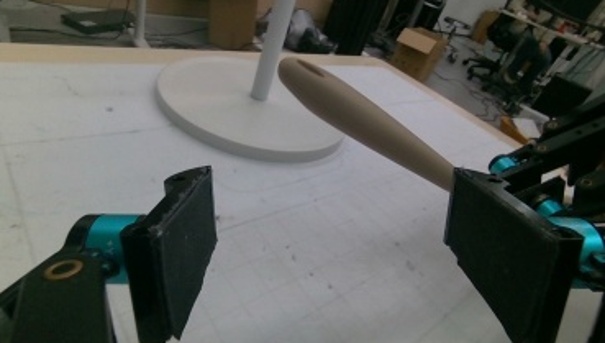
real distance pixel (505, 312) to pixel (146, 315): 8 cm
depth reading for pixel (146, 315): 7 cm
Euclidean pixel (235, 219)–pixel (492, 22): 444 cm
